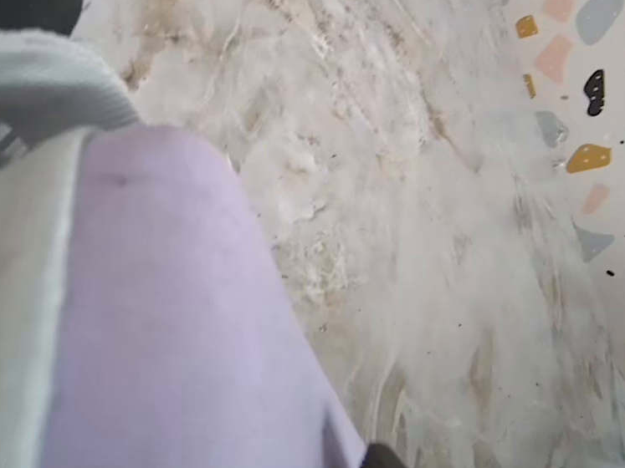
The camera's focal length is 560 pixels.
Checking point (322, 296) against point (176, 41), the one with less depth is point (176, 41).
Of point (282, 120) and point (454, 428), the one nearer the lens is point (282, 120).
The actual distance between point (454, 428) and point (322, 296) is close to 111 millimeters.
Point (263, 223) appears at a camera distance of 210 millimeters.
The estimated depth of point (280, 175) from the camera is 226 millimeters.
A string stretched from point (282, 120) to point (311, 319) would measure 76 millimeters.
